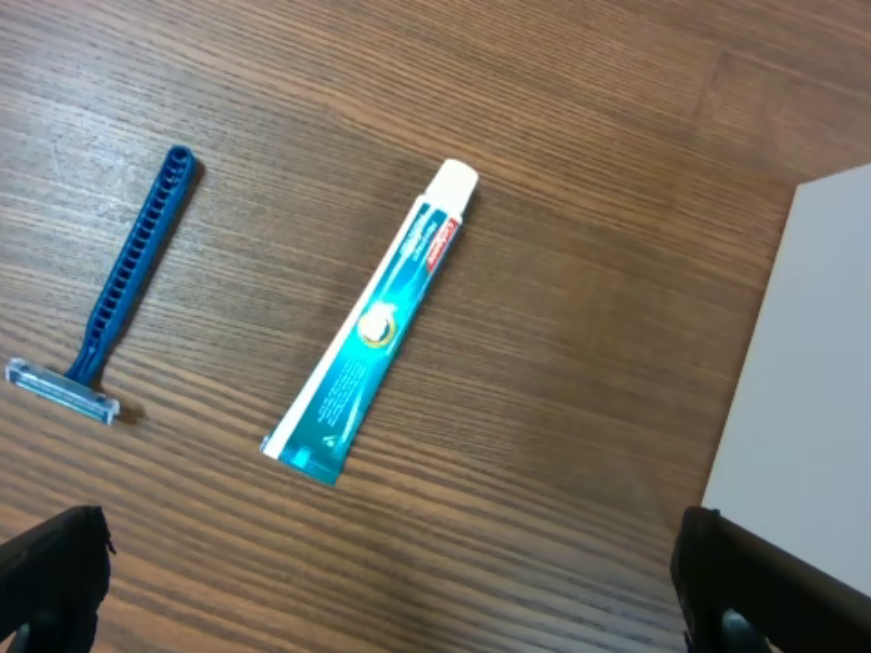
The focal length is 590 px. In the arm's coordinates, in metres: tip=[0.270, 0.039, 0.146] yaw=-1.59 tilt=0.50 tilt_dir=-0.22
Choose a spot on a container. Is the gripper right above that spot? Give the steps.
Container: at (855, 380)
Spot straight below the gripper: (352, 420)
Offset right in the image ≈ 0.182 m
Offset up in the image ≈ 0.020 m
Image right, in the arm's axes = (cos(yaw), sin(yaw)) = (cos(-1.59), sin(-1.59)) = (-0.019, -1.000)
Image up, in the arm's axes = (-sin(yaw), cos(yaw)) = (1.000, -0.019)
Move = offset right × image right + offset up × image up = 0.182 × (-0.019, -1.000) + 0.020 × (1.000, -0.019) = (0.017, -0.182) m
New position = tip + move = (0.270, 0.039) + (0.017, -0.182) = (0.287, -0.143) m
Length of the move = √(0.017² + (-0.182)²) = 0.183 m
Lined up (within 0.02 m)? 0.183 ≥ 0.02, so no
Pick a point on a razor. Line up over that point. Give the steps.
Razor: at (111, 289)
Spot straight below the gripper: (352, 420)
Offset right in the image ≈ -0.096 m
Offset up in the image ≈ 0.052 m
Image right, in the arm's axes = (cos(yaw), sin(yaw)) = (cos(-1.59), sin(-1.59)) = (-0.019, -1.000)
Image up, in the arm's axes = (-sin(yaw), cos(yaw)) = (1.000, -0.019)
Move = offset right × image right + offset up × image up = -0.096 × (-0.019, -1.000) + 0.052 × (1.000, -0.019) = (0.054, 0.095) m
New position = tip + move = (0.270, 0.039) + (0.054, 0.095) = (0.324, 0.134) m
Length of the move = √(0.054² + 0.095²) = 0.109 m
Lined up before moving (within 0.02 m)? 0.109 ≥ 0.02, so no
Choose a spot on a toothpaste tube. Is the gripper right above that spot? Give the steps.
Toothpaste tube: at (371, 325)
Spot straight below the gripper: (352, 420)
Offset right in the image ≈ 0.007 m
Offset up in the image ≈ 0.039 m
Image right, in the arm's axes = (cos(yaw), sin(yaw)) = (cos(-1.59), sin(-1.59)) = (-0.019, -1.000)
Image up, in the arm's axes = (-sin(yaw), cos(yaw)) = (1.000, -0.019)
Move = offset right × image right + offset up × image up = 0.007 × (-0.019, -1.000) + 0.039 × (1.000, -0.019) = (0.039, -0.008) m
New position = tip + move = (0.270, 0.039) + (0.039, -0.008) = (0.309, 0.031) m
Length of the move = √(0.039² + (-0.008)²) = 0.040 m
Lined up (within 0.02 m)? 0.040 ≥ 0.02, so no
